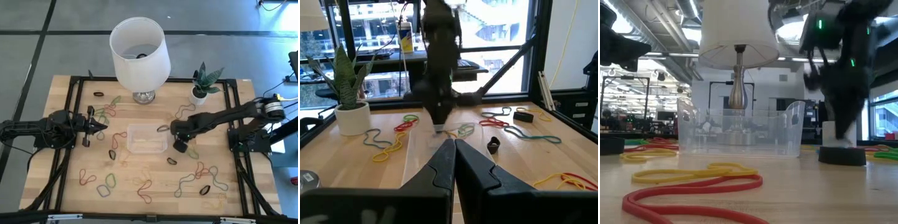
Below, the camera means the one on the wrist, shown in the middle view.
[INFO] farther one between the surface at x=510, y=41 and the surface at x=571, y=104: The surface at x=510, y=41
[INFO] proximity winner the surface at x=473, y=127 vs the surface at x=305, y=72: The surface at x=473, y=127
[INFO] Euclidean distance the surface at x=571, y=104 to the surface at x=585, y=46: 0.304 meters
[INFO] range to the surface at x=393, y=58: 1.111 meters
[INFO] the surface at x=586, y=114 depth (from camera): 0.805 meters
